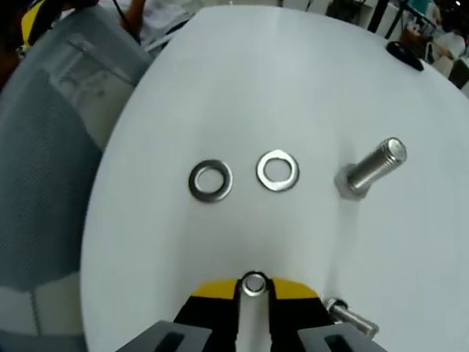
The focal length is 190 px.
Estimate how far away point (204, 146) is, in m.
0.160
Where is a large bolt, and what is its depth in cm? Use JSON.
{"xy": [354, 178], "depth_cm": 13.1}
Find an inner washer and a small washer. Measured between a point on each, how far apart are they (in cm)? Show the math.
Inner washer: at (276, 186), depth ≈ 14.8 cm
Small washer: at (208, 196), depth ≈ 14.6 cm
Gap across the image ≈ 5.3 cm
Depth gap = 14.8 - 14.6 = 0.2 cm
Distance = √(gap across the image² + depth gap²) = √(5.3² + 0.2²) = 5.3 cm
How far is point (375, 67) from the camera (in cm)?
20.7
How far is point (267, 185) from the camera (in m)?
0.148
